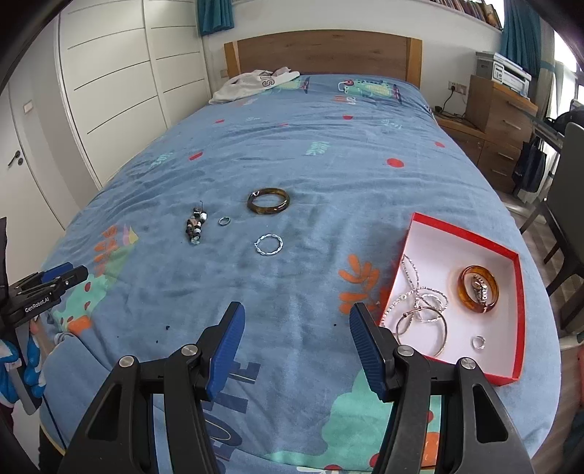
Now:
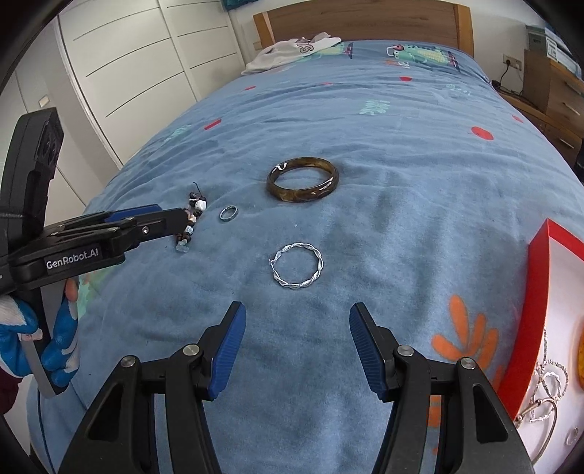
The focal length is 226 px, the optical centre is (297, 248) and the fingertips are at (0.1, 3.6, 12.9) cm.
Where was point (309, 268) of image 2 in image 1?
[276, 245]
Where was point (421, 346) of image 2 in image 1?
[332, 273]
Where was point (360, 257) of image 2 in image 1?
[301, 238]
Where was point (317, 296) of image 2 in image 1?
[281, 257]
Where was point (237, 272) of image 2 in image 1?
[236, 251]
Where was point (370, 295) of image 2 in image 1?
[306, 254]
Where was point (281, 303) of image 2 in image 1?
[263, 261]
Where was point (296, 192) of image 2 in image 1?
[266, 209]
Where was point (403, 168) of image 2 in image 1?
[329, 193]
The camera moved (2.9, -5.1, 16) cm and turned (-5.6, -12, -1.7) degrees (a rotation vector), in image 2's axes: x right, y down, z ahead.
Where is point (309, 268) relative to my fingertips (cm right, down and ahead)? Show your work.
Same point in image 1: (276, 245)
Lens distortion: small
Corrected for the turn = (276, 245) rotated by (5.6, 12, 1.7) degrees = (324, 223)
Parallax in y = 223 − 268 = -45 px
Pixels from centre = 223 − 248 = -25 px
Depth = (focal length × move down − pixels from centre × move ahead) ÷ parallax = (226 × (-5.1) − (-25) × 16) ÷ (-45) = (-1152.6 − (-400)) ÷ (-45) = -752.6 ÷ (-45) = 16.7 cm
Right of the camera = (x − centre x) × depth ÷ focal length = (309 − 297) × 16.7 ÷ 226 = 0.9 cm
Down from the camera = (y − centre y) × depth ÷ focal length = (268 − 248) × 16.7 ÷ 226 = 1.5 cm
Offset = (right, down, depth) − fingertips = (0.9, 1.5, 16.7) − (0.1, 3.6, 12.9) = (0.8, -2.1, 3.8) cm
Between the fingers? no
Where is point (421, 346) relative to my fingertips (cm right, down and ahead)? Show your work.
Same point in image 1: (332, 273)
Lens distortion: too large to triangulate
Depth by eye ≈ 11.3 cm
Right of the camera ≈ 7.6 cm
Down from the camera ≈ 6.0 cm
Offset = (right, down, depth) − fingertips = (7.6, 6.0, 11.3) − (0.1, 3.6, 12.9) = (7.5, 2.4, -1.6) cm
Between the fingers? no
